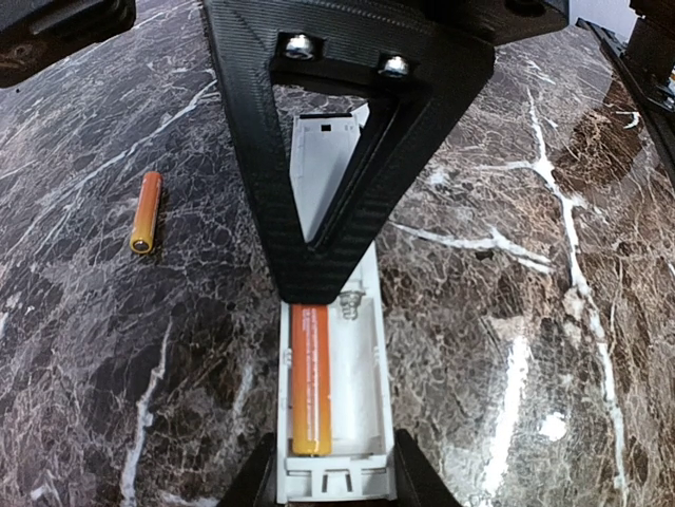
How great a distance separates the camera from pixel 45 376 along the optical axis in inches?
4.26

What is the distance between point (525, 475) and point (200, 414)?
0.352ft

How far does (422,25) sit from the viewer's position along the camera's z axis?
2.52 inches

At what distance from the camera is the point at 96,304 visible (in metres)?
0.13

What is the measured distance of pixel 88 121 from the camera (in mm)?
213

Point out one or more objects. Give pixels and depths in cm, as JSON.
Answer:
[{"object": "remote control", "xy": [364, 393], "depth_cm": 9.3}, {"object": "desk", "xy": [527, 317], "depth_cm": 12.2}]

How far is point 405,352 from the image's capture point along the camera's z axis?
0.12 meters

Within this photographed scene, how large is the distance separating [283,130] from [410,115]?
0.12m

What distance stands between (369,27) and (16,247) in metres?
0.20

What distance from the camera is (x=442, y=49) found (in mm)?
67

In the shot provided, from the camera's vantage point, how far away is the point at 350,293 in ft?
0.35

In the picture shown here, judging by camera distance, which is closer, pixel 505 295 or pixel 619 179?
pixel 505 295

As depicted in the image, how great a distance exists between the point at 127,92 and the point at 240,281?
0.21m

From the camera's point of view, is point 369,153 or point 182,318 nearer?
point 369,153

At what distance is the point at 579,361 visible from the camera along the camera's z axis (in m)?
0.11

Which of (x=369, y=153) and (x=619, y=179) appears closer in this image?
(x=369, y=153)

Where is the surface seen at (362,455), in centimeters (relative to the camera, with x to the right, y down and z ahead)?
(0.9, 5.2, 8.4)

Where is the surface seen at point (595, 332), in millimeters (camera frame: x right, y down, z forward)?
(108, 31, 116)
